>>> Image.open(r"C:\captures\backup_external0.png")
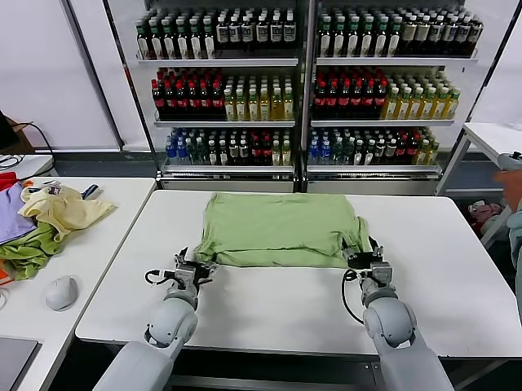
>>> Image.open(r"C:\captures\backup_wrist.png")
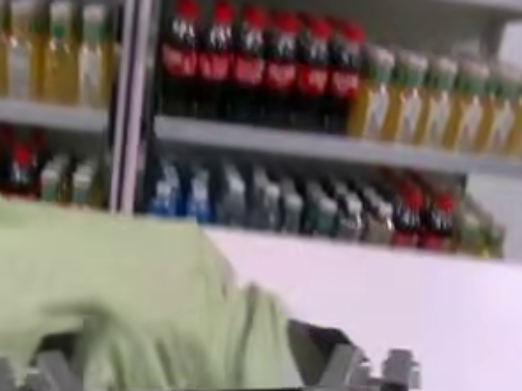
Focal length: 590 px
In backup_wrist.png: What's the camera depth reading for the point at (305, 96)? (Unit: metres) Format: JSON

{"result_m": 1.30}

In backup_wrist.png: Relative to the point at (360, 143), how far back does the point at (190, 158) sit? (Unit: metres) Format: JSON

{"result_m": 0.20}

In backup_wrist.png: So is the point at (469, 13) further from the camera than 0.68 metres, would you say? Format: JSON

{"result": true}

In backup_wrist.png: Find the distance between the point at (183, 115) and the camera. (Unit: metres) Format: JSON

{"result_m": 1.26}

